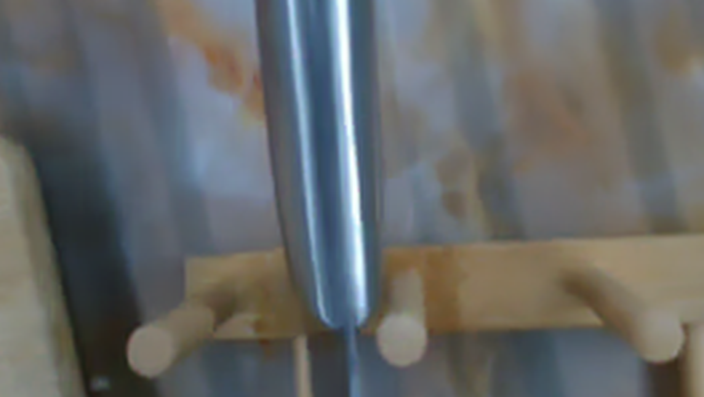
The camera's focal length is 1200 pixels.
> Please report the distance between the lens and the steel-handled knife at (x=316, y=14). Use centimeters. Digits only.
20.9
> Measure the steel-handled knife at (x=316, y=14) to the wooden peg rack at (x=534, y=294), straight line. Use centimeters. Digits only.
11.8
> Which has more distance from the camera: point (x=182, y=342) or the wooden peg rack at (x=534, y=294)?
wooden peg rack at (x=534, y=294)
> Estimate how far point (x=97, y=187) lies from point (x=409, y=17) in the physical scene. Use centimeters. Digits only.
9.5
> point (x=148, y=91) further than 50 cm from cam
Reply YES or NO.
NO
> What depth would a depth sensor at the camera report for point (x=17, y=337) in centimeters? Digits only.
30.4
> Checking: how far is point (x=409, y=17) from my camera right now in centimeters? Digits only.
31.4
